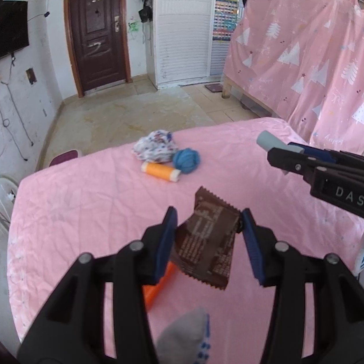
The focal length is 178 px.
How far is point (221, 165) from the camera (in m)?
0.262
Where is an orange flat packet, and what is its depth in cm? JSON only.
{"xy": [155, 291], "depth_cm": 14.0}
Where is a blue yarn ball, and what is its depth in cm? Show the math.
Location: (186, 160)
Edges: (174, 153), (197, 166)
Apparent span = √((197 − 174)² + (166 − 153)²) = 26 px
Real span ≈ 3.7 cm
Distance = focal length × real span ÷ apparent span = 178 × 3.7 ÷ 26 = 25.3 cm
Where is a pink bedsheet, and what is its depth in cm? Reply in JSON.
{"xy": [91, 207], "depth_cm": 19.5}
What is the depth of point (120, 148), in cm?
27.0
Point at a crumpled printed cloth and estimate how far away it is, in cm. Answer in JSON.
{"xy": [155, 146], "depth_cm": 24.2}
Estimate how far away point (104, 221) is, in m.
0.186
